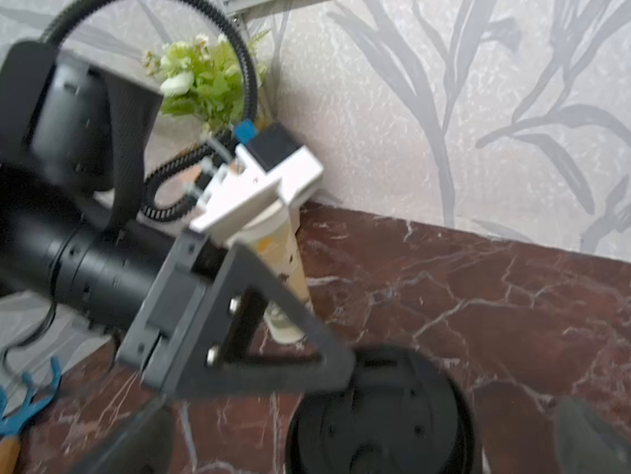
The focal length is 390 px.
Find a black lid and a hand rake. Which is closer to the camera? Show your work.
Black lid: pixel (382, 442), depth ≈ 16.4 cm
Hand rake: pixel (9, 437), depth ≈ 44.2 cm
Depths: 16.4 < 44.2
Closer to the camera: black lid
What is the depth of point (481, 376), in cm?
38.8
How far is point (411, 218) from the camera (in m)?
0.70
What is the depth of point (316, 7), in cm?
63.1
